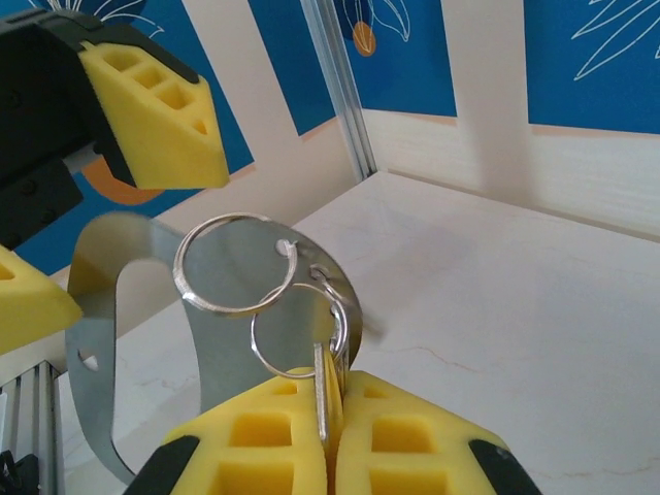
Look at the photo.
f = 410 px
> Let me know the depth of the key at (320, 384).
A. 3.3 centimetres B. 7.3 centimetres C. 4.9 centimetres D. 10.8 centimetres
B
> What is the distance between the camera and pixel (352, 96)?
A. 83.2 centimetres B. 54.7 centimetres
A
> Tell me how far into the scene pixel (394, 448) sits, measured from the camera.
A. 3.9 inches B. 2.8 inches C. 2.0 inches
B
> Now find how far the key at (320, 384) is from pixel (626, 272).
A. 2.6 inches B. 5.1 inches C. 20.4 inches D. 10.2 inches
C
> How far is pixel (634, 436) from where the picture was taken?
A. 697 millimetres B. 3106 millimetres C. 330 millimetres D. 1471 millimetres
C
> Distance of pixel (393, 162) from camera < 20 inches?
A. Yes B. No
B
